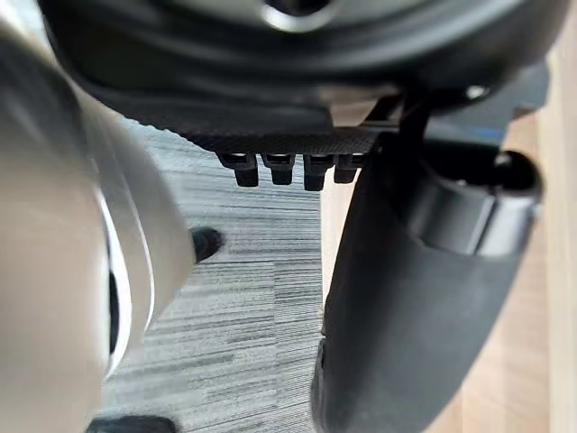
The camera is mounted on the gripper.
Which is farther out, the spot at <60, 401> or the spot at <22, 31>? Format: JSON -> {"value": "spot at <22, 31>"}
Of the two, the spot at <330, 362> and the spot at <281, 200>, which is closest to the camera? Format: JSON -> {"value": "spot at <330, 362>"}
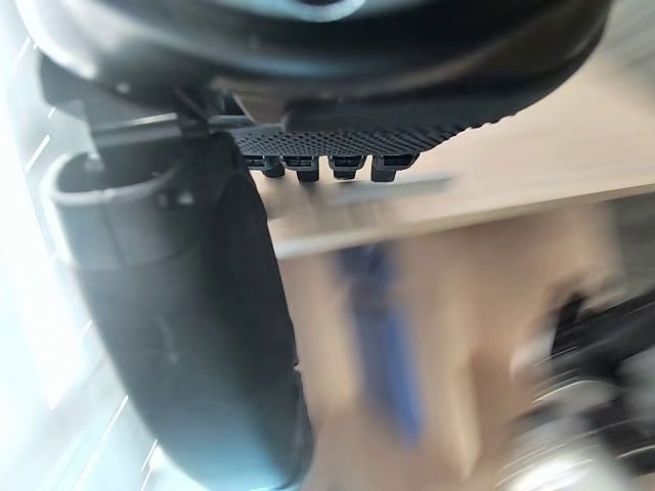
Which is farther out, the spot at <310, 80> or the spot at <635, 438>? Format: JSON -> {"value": "spot at <635, 438>"}
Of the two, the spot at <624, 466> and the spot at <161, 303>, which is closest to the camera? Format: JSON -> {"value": "spot at <161, 303>"}
